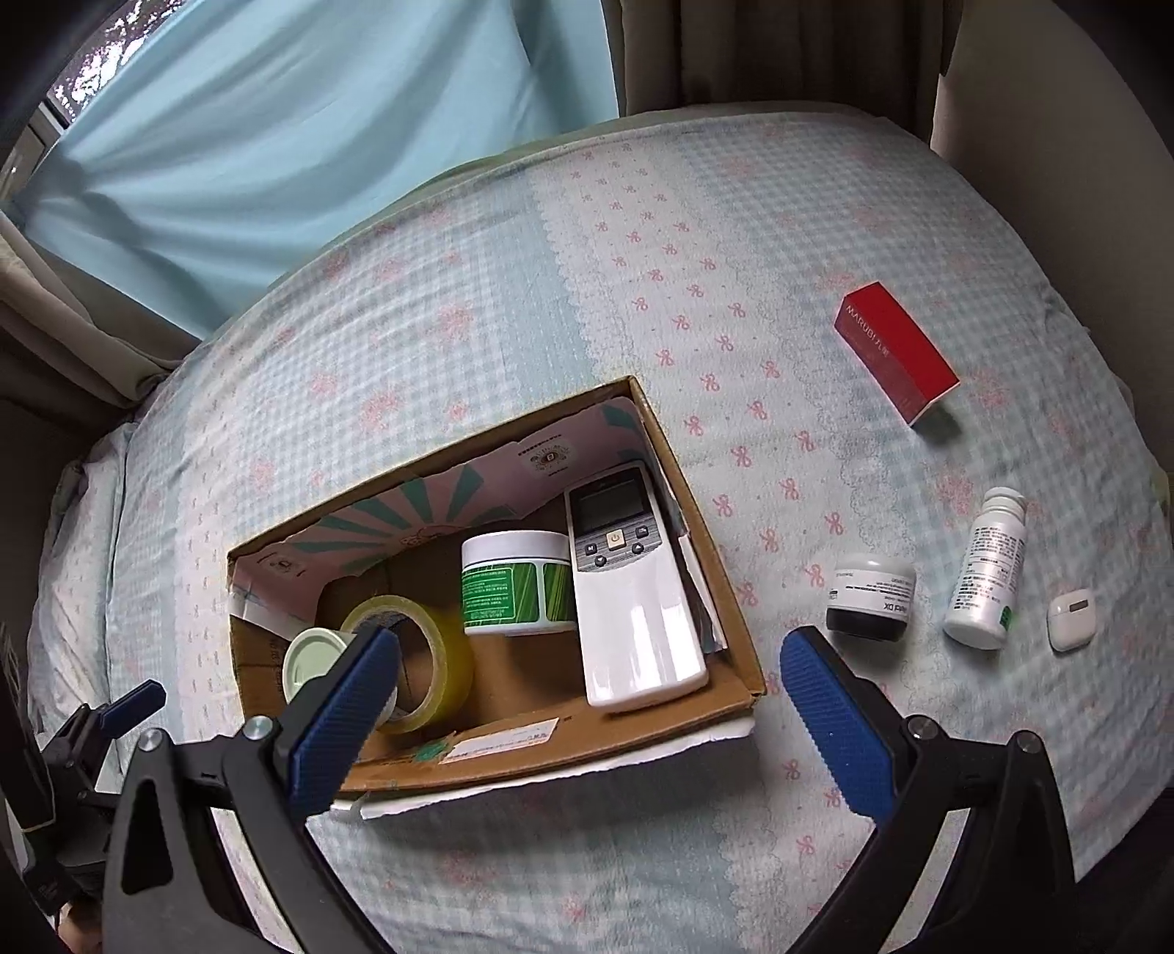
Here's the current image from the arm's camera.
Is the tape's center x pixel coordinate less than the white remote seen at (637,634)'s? yes
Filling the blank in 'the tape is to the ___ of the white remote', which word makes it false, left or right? right
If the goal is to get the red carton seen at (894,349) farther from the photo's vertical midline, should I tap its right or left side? left
